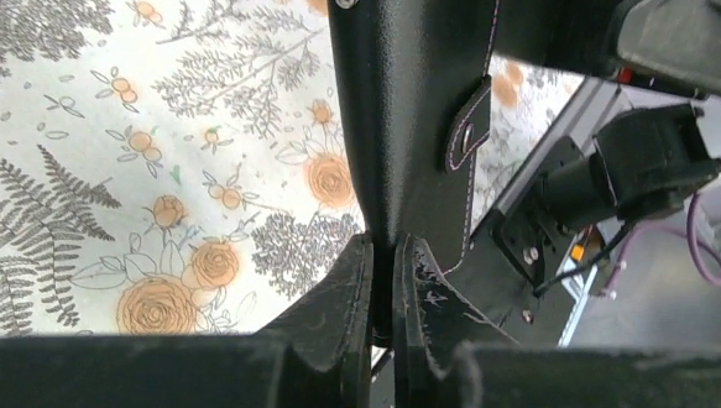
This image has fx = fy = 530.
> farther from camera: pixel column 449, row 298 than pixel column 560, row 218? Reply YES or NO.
NO.
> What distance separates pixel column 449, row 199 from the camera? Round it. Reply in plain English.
Estimated at 7 inches.
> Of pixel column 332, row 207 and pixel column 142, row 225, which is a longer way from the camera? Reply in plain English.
That would be pixel column 332, row 207.
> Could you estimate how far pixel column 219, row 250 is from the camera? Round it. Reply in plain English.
Depth: 12 inches.
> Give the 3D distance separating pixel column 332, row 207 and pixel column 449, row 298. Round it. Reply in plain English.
The distance is about 11 inches.
